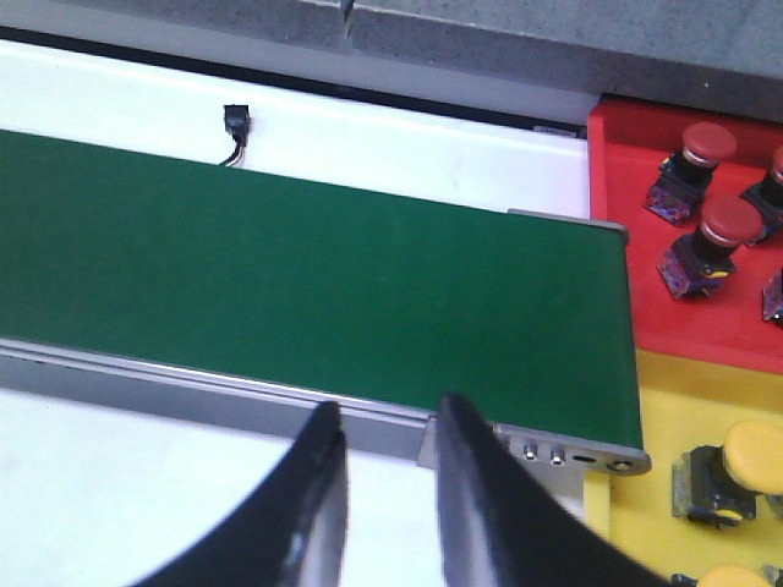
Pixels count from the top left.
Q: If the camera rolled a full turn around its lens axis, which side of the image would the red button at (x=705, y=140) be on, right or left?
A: Right.
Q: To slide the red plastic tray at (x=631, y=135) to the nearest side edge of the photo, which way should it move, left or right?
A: Right.
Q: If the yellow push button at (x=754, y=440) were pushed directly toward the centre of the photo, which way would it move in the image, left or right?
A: Left.
